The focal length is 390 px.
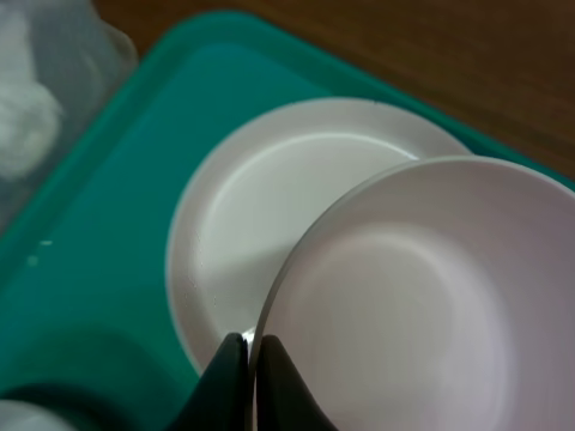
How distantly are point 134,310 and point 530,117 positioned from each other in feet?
0.870

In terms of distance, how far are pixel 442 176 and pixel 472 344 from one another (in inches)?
2.53

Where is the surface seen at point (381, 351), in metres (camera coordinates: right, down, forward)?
(0.032, 0.046, 0.136)

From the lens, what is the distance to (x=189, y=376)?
20.8cm

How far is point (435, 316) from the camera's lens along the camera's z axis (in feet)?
0.470

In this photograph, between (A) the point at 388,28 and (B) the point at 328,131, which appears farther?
(A) the point at 388,28

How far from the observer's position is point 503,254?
14.0 cm

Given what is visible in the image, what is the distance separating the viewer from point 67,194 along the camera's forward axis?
0.747ft

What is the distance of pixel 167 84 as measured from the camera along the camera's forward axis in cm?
25.3

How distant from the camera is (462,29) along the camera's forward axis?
269 millimetres

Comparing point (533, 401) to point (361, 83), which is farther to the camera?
point (361, 83)

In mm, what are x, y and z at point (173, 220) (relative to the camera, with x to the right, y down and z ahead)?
(-63, 3, 207)

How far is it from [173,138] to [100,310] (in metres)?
0.114

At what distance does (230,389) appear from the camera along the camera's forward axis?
0.066 metres

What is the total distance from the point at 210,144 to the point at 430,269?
0.155 metres

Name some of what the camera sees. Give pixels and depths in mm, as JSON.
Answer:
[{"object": "pale pink plate", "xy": [254, 216], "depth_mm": 225}, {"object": "white bowl", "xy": [446, 313], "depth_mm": 144}]

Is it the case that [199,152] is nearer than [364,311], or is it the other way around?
[364,311]

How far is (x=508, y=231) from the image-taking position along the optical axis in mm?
136
